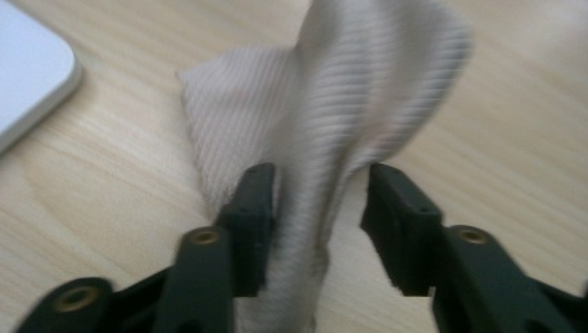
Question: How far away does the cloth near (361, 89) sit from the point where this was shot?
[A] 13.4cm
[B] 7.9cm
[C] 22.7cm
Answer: B

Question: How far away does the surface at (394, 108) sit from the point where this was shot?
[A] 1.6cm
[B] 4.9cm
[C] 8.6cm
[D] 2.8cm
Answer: C

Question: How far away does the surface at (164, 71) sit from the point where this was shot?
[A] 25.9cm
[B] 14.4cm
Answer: B

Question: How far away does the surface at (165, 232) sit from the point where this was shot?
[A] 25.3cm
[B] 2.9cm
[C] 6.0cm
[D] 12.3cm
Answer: D

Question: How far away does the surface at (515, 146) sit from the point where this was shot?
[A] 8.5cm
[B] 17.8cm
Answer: B

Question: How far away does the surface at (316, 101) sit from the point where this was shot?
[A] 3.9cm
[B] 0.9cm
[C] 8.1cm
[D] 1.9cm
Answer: C

